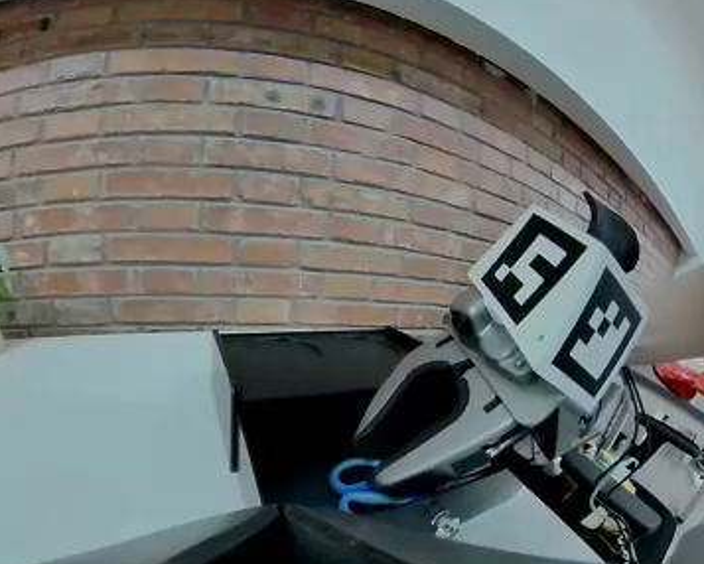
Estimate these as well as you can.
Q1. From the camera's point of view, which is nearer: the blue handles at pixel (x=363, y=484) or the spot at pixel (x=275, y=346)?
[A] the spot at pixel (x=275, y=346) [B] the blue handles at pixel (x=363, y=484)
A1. B

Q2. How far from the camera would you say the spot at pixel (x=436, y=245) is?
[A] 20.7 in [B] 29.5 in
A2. B

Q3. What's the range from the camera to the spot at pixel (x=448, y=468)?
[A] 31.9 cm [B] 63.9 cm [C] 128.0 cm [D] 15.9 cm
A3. D

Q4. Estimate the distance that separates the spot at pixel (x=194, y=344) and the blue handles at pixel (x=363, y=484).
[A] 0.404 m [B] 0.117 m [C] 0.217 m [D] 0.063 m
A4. A

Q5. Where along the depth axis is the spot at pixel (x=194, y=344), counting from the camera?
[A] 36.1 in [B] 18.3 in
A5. B

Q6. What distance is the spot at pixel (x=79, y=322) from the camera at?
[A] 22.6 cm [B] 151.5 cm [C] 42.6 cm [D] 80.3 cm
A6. C

